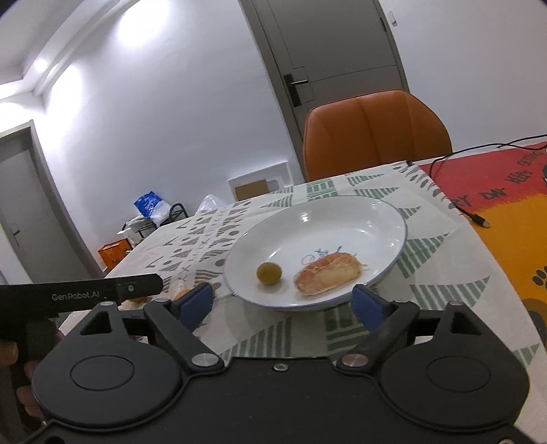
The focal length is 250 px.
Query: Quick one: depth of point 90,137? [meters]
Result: Depth: 1.82 metres.
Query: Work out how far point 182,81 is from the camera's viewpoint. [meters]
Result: 1.57 metres.
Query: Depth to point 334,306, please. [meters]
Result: I'd say 0.23 metres.
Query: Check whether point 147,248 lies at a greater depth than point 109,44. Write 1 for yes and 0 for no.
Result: 0
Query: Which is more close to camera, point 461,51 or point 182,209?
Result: The nearer one is point 461,51.
